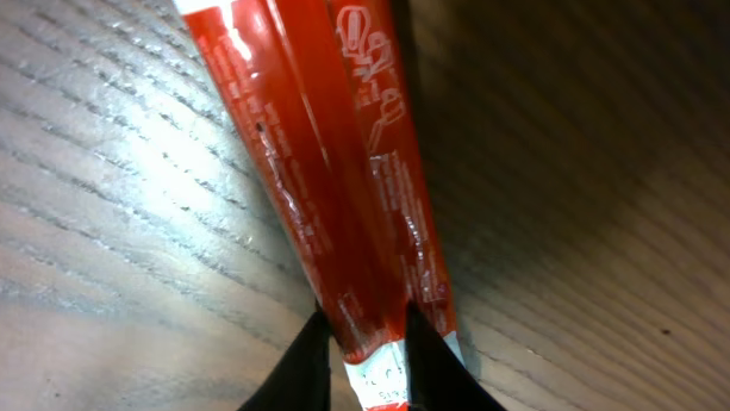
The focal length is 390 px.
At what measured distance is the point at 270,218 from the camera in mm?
81

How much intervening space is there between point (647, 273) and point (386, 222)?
2.88 inches

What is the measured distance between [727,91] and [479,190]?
5.2 centimetres

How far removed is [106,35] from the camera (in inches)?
2.42

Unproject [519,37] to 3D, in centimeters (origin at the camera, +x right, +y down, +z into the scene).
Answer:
(2.7, -3.0, 6.8)

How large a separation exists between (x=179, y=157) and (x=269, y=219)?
0.070ft

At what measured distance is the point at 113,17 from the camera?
0.060 m

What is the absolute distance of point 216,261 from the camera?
0.086 meters

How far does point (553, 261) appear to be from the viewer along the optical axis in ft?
0.312

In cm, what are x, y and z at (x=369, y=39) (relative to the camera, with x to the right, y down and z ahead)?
(0.1, -2.7, 6.2)

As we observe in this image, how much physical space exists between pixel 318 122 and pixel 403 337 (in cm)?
5.7

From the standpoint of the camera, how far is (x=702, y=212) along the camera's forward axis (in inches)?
3.63

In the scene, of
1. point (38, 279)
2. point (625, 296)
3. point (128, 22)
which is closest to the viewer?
point (128, 22)

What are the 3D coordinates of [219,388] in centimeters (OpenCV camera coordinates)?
(-4.1, 5.1, 10.7)

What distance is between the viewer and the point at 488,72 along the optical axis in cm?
7.1

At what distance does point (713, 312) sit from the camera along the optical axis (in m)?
0.111

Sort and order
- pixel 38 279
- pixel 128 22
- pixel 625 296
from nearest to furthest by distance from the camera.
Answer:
pixel 128 22 < pixel 38 279 < pixel 625 296

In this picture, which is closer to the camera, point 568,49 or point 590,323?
point 568,49

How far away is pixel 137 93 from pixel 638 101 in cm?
9.5

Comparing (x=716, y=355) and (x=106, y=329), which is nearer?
(x=106, y=329)

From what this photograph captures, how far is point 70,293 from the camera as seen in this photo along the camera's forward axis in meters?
0.086

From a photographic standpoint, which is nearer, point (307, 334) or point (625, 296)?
point (307, 334)

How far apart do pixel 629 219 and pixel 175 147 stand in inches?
3.96
